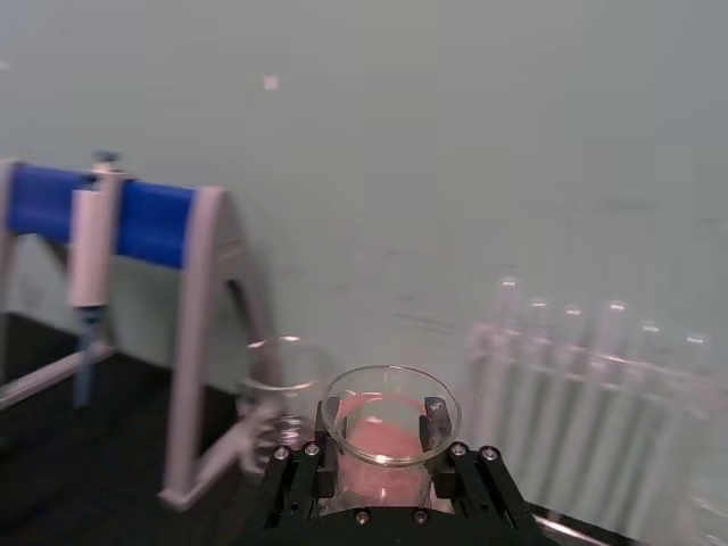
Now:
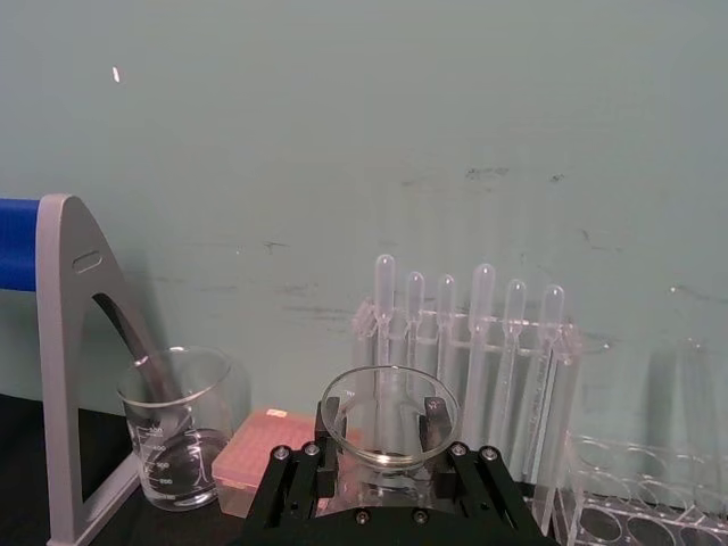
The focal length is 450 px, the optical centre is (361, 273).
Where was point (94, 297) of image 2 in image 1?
[229, 282]
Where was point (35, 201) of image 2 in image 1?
[190, 191]
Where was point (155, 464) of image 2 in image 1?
[256, 441]
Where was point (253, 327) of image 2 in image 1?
[361, 327]
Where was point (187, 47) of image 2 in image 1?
[340, 59]
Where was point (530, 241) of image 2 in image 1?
[669, 283]
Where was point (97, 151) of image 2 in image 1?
[243, 148]
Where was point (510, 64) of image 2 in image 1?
[676, 96]
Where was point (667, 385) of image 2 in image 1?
out of view
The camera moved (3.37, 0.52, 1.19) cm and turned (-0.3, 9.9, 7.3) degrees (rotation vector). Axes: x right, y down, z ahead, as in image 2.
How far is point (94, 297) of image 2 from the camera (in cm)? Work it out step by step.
Match in image 1: (229, 282)
Lens distortion: small
Corrected for the turn = (229, 282) rotated by (0.3, -9.9, -7.3) degrees = (142, 303)
Parallax in x = 142 − 94 = 48 px
Pixels from centre = 142 − 361 = -219 px
Depth = (focal length × move right − pixels from centre × move ahead) ÷ parallax = (450 × 3.37 − (-219) × 1.19) ÷ 48 = (1516.5 − (-260.61)) ÷ 48 = 1777.11 ÷ 48 = 37.0 cm
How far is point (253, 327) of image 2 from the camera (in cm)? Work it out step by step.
Match in image 1: (361, 327)
Lens distortion: small
Corrected for the turn = (361, 327) rotated by (0.3, -9.9, -7.3) degrees = (290, 330)
Parallax in x = 290 − 253 = 37 px
Pixels from centre = 290 − 361 = -71 px
Depth = (focal length × move right − pixels from centre × move ahead) ÷ parallax = (450 × 3.37 − (-71) × 1.19) ÷ 37 = (1516.5 − (-84.49)) ÷ 37 = 1600.99 ÷ 37 = 43.3 cm
